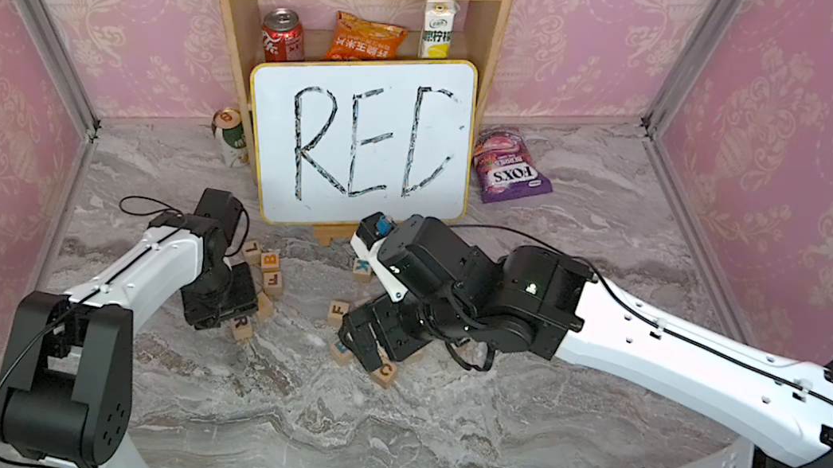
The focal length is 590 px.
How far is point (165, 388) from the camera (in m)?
0.89
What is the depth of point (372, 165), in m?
0.96
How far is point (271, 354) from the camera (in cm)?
91.9
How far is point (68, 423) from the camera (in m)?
0.46
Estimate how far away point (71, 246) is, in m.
1.04
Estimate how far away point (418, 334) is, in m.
0.60
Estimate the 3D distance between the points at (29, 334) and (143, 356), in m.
0.47
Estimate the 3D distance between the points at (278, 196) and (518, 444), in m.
0.52
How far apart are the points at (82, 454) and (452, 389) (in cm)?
56.7
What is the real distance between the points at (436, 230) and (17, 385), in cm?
36.6
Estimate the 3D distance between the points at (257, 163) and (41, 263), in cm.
46.5
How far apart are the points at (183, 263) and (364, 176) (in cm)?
41.1
